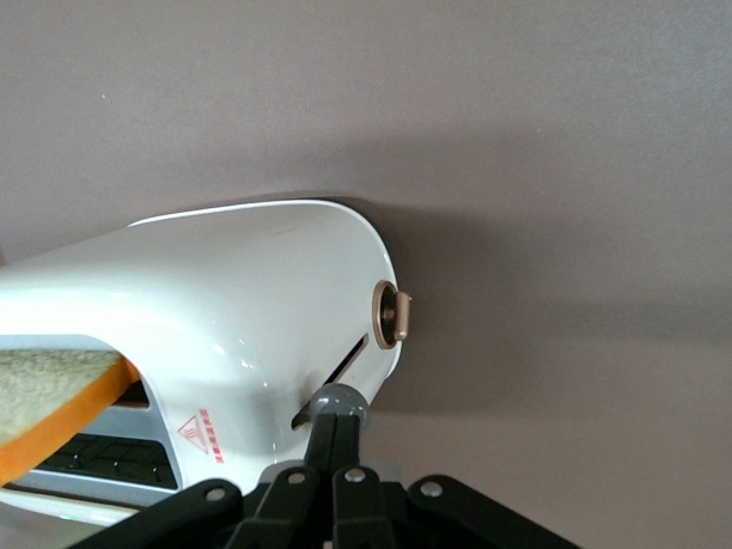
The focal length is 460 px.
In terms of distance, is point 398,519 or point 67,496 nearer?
point 398,519

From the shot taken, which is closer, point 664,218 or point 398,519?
point 398,519

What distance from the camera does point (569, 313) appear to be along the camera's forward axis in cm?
27.2

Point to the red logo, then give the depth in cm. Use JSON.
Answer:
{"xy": [200, 433], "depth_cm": 17.2}

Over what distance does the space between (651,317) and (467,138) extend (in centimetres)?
14.6

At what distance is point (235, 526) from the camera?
8.3cm

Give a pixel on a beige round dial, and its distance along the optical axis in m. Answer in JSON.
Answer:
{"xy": [390, 316], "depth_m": 0.263}

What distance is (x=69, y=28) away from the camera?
327 millimetres

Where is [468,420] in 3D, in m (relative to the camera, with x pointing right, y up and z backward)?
(0.071, -0.101, -0.318)

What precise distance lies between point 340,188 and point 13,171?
299 mm

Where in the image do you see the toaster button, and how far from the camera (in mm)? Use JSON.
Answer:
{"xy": [341, 402], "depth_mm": 166}

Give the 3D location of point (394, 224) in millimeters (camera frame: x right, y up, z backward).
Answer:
(18, 32, -292)

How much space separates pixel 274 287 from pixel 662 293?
0.211m

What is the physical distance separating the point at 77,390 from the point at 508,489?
27.9cm

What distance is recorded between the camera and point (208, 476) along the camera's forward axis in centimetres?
17.9

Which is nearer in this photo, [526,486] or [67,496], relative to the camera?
[67,496]

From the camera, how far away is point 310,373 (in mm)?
184

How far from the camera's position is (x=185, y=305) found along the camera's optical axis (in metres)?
0.165

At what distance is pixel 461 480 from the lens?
335 mm

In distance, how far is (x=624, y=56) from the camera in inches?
8.83
